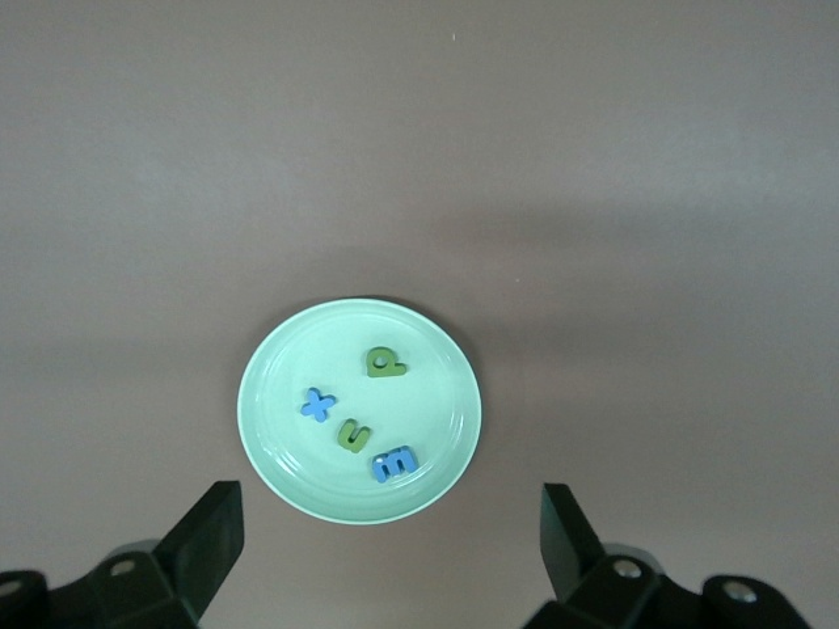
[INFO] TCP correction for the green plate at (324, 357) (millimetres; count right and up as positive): -74, 8
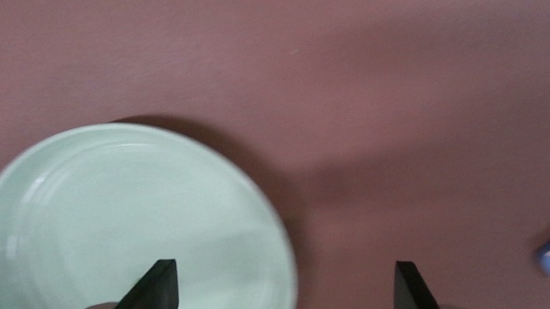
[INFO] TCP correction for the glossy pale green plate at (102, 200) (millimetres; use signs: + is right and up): -125, 17
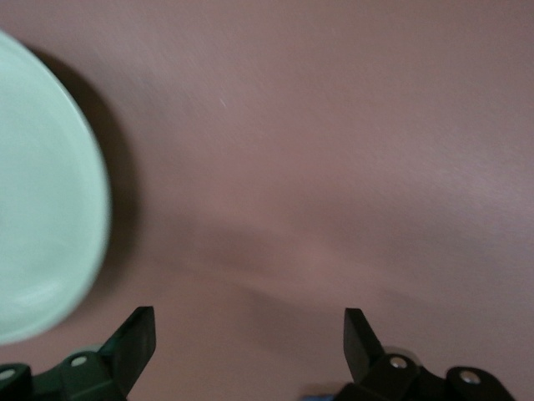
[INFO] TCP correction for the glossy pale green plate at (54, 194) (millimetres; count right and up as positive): -129, 65
